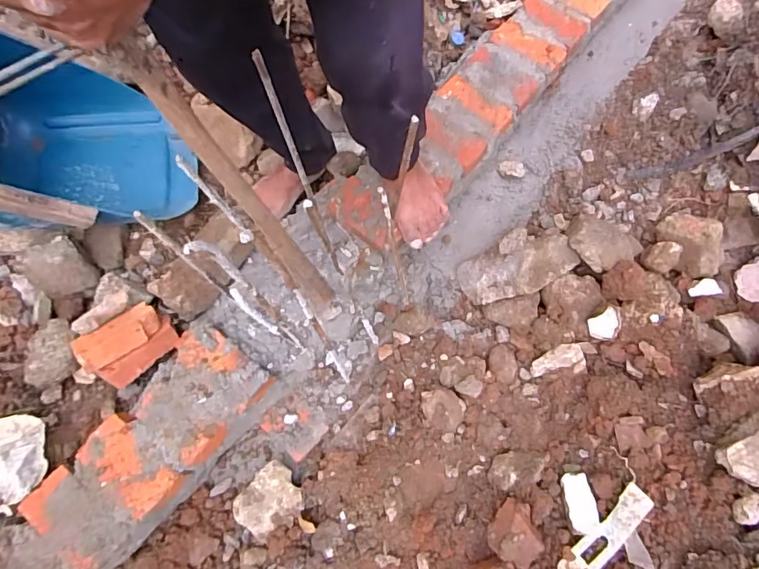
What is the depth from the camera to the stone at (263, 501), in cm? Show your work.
Edges: (290, 469), (240, 526)
Real span across the view ≈ 12.2 cm
Span in the image = √((290 − 240)² + (526 − 469)²) = 76 px
Focal length ≈ 490 px
Depth = focal length × real span ÷ span in the image = 490 × 12.2 ÷ 76 = 78.7 cm
